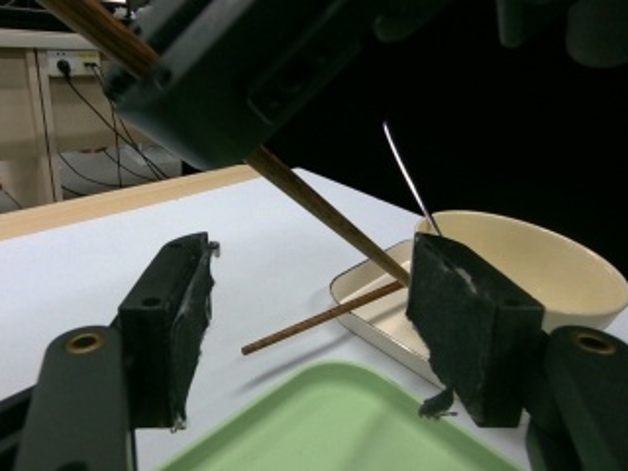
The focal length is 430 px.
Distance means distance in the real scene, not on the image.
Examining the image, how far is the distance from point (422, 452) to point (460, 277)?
6.43 inches

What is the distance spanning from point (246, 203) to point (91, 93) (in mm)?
1288

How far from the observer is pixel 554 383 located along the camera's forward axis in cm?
6.5

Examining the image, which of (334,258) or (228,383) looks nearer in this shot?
(228,383)

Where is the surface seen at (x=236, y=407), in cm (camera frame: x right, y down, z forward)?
(-4.1, 9.0, 22.0)

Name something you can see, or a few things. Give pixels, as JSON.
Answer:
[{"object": "small white dish", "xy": [373, 303]}]

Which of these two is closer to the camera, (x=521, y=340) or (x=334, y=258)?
(x=521, y=340)

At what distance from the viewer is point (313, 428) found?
0.213 metres

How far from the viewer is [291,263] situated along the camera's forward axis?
0.354 m

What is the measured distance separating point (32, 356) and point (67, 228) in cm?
15.6

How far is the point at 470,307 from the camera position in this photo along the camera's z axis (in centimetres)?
7.9

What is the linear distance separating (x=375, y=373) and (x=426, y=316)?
15.4cm

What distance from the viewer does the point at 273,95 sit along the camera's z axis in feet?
0.227

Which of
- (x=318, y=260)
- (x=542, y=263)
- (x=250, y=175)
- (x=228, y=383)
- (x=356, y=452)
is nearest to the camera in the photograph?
(x=356, y=452)

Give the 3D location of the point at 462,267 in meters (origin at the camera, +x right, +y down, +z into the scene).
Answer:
(0.029, 0.006, 0.086)

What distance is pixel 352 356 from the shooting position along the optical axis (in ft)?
0.877

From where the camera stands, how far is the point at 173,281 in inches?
3.01

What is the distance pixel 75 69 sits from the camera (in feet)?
4.424
